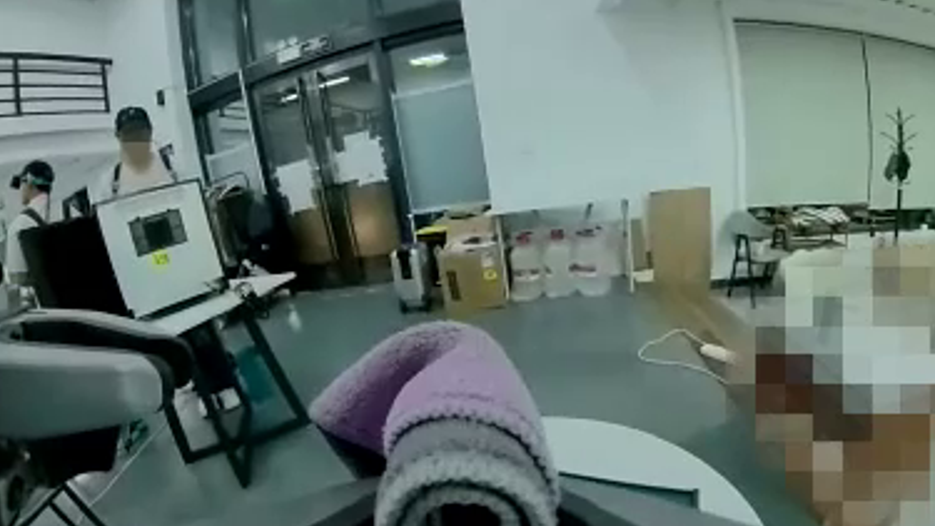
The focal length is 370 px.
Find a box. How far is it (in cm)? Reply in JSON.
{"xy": [469, 270], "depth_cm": 285.5}
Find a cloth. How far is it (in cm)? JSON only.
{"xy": [469, 489], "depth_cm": 7.2}
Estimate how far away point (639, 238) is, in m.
3.193
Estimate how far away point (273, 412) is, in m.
1.841
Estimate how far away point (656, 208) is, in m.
3.055
